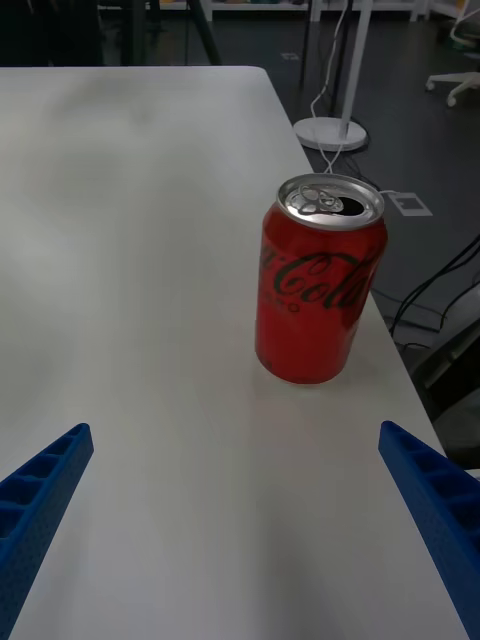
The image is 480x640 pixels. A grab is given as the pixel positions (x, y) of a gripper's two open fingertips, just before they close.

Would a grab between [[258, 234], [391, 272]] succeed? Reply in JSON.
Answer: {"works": true}

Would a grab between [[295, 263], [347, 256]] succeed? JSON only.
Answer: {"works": false, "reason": "too_narrow"}

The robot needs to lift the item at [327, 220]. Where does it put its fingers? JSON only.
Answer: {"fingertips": [[243, 240], [400, 264]]}

